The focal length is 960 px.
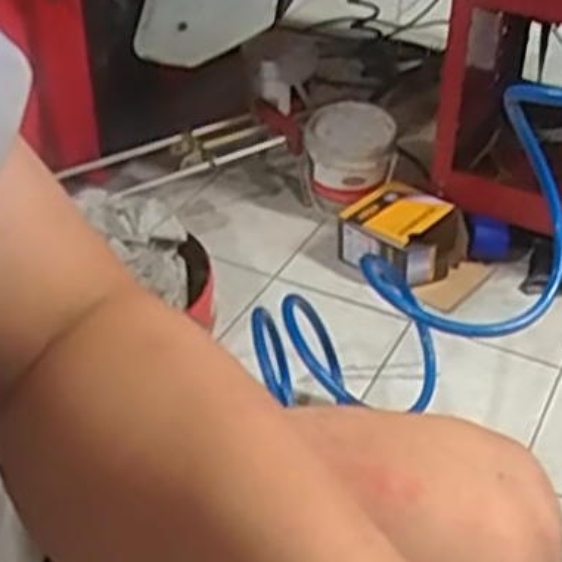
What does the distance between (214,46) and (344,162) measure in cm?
24.1

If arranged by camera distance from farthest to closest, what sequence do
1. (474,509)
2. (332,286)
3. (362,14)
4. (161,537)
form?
(362,14) > (332,286) > (474,509) > (161,537)

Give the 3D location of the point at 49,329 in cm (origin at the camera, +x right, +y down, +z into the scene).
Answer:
(-7.5, 1.6, 32.4)

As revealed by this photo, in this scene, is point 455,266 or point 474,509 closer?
point 474,509

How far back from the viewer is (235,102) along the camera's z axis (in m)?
1.532

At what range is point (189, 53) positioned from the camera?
119.9cm

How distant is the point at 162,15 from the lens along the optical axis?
1198 mm

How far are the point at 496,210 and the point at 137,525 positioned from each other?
40.16 inches

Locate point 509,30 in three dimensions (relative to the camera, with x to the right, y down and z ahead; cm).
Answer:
(34.4, -37.8, 141.2)

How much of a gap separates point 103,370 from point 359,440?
91 mm

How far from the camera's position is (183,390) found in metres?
0.297

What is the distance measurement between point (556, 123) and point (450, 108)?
29.2 centimetres

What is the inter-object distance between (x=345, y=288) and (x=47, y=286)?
3.129 ft

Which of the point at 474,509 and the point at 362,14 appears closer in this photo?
the point at 474,509

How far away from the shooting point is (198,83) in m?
1.570

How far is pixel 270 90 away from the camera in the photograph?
150.7 cm

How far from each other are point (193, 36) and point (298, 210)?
1.018ft

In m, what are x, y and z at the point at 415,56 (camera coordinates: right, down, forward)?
(0.248, -0.414, 1.750)

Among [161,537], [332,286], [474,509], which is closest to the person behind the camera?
[161,537]

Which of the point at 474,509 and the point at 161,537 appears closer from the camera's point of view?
the point at 161,537

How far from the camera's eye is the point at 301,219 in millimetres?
1379

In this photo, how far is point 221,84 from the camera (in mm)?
1539

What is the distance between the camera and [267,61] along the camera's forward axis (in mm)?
1482
